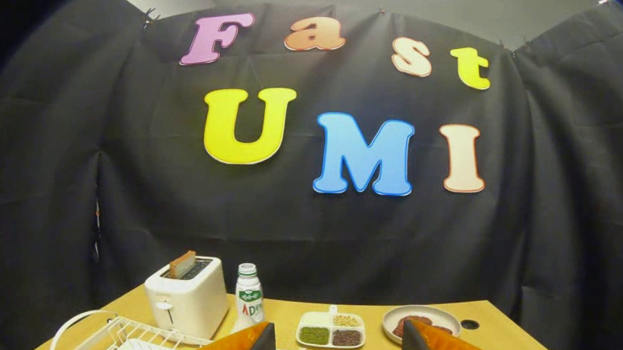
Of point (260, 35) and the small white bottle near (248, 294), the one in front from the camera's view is the small white bottle near (248, 294).
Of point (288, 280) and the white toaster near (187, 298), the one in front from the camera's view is the white toaster near (187, 298).
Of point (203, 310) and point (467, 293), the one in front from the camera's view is point (203, 310).
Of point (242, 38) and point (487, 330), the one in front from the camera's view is point (487, 330).
